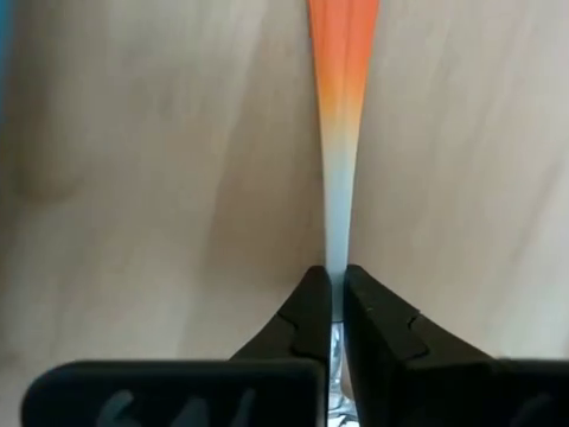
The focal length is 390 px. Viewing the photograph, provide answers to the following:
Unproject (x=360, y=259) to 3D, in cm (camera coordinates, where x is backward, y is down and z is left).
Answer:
(-11.3, 1.4, -2.3)

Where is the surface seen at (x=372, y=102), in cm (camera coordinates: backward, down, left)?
(-10.1, -2.9, -2.4)

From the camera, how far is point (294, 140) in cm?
10.1

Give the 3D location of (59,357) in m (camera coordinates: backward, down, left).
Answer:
(-0.106, 0.039, 0.061)

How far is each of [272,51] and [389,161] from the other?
0.141ft

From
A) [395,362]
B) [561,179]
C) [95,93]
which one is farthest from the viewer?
[561,179]

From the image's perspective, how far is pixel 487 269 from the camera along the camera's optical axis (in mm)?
122

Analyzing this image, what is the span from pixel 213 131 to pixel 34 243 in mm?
53

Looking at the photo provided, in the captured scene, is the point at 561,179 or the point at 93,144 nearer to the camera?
the point at 93,144

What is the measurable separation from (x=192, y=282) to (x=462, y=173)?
0.275 feet

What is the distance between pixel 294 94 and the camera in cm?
9.8

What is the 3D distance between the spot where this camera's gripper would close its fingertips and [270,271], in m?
0.018

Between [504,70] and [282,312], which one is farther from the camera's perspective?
[504,70]

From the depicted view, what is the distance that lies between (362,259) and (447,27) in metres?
0.067

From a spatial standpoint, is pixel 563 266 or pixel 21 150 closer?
pixel 21 150

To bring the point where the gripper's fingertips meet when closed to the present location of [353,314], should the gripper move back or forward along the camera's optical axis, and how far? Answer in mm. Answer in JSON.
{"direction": "back", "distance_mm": 27}

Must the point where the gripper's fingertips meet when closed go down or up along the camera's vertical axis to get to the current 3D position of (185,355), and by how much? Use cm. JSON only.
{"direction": "down", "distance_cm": 2.2}

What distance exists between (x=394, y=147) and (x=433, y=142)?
0.012 m

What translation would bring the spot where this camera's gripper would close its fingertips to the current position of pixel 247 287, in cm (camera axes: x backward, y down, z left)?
(-0.1, 0.2, 2.4)

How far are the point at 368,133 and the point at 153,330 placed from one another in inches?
3.18

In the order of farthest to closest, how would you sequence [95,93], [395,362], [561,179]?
[561,179] → [95,93] → [395,362]

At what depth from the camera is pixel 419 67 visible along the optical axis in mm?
101

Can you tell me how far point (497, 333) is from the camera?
129 millimetres

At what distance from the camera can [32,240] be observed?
0.096 meters

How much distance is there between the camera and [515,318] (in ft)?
0.423

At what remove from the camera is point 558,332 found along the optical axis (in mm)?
134

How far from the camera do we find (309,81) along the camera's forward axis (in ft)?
0.320
